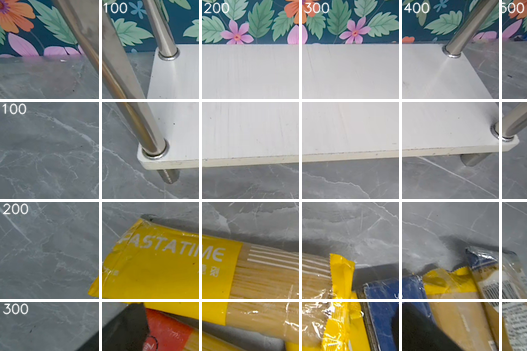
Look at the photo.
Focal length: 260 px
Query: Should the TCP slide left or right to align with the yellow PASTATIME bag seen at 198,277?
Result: Left.
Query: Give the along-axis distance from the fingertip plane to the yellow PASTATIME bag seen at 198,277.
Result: 13.2cm.
